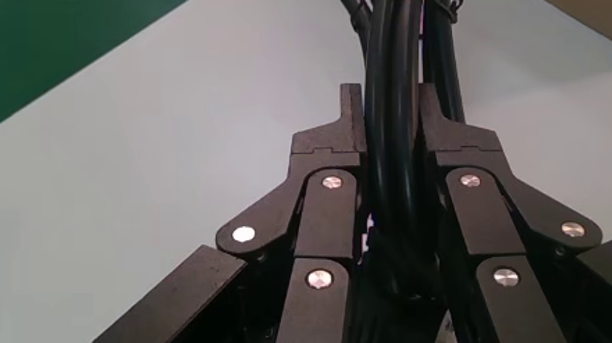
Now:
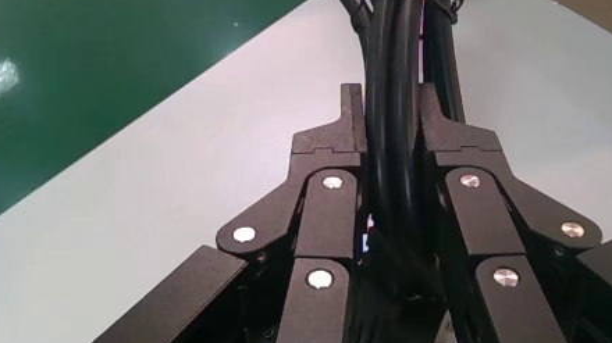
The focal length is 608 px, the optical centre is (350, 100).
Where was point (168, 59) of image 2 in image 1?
[109, 24]
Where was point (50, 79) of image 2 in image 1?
out of view
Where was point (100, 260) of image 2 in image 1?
[36, 217]
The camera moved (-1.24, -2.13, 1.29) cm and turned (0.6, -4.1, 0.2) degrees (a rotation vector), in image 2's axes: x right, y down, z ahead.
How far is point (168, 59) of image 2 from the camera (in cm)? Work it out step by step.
In image 1: (109, 24)
Lens distortion: small
With the camera's turn undone = (109, 24) rotated by (-0.6, 4.1, -0.2) degrees = (158, 33)
Shift in y = 33 − 59 = -26 px
Pixels from centre = 33 − 100 = -67 px
Depth = (focal length × move down − pixels from centre × move ahead) / shift = (608 × (-2.13) − (-67) × 1.29) / (-26) = (-1295.04 − (-86.43)) / (-26) = -1208.61 / (-26) = 46.5 cm
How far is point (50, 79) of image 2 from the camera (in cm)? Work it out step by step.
In image 1: out of view, so can't triangulate
Depth by eye ≈ 50.4 cm
